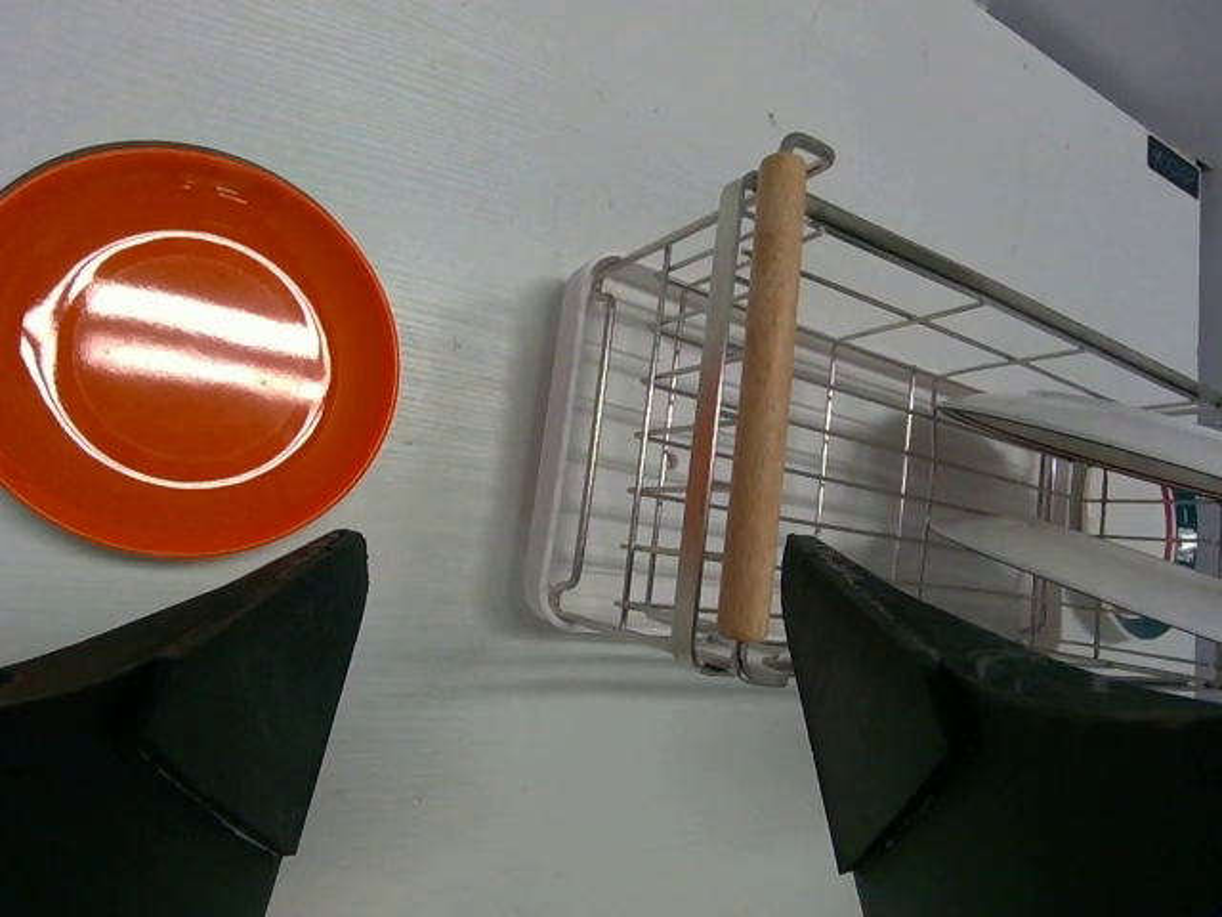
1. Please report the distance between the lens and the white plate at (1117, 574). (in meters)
0.350 meters
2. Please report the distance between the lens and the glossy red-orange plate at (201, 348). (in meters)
0.295 meters
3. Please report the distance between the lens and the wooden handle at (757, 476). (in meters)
0.214 meters
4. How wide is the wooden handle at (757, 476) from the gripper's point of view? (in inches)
0.5 inches
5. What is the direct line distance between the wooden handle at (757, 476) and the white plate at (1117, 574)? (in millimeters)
247 millimeters
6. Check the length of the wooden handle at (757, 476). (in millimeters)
144 millimeters
